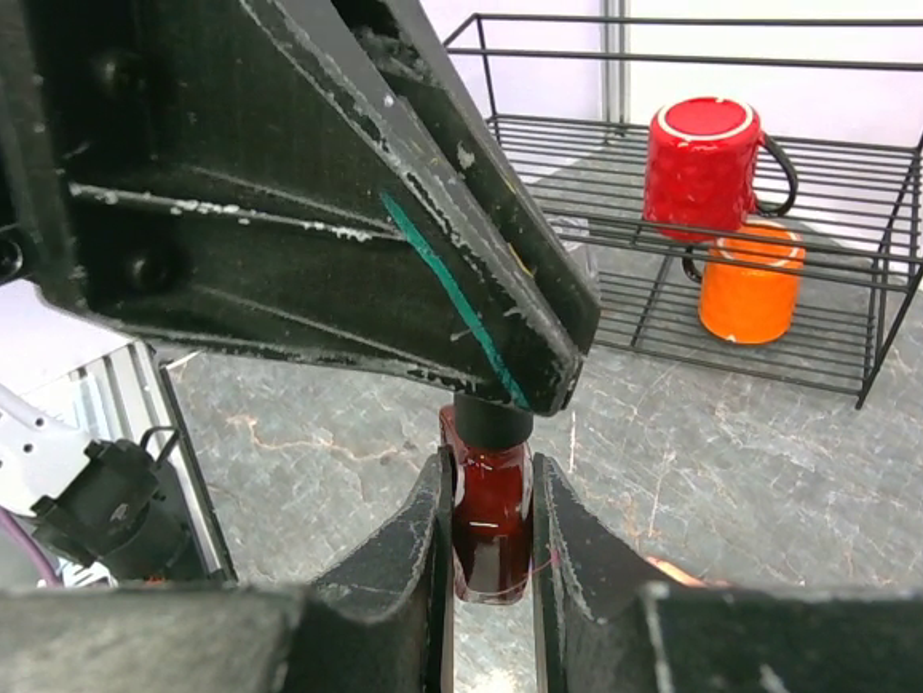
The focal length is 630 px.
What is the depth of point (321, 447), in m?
0.612
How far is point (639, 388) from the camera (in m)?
0.603
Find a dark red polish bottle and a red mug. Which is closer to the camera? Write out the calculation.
Dark red polish bottle: pixel (486, 435), depth ≈ 11.9 cm
Red mug: pixel (703, 139), depth ≈ 45.6 cm
Compare the depths: 11.9 < 45.6
Answer: dark red polish bottle
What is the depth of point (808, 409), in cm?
56.2
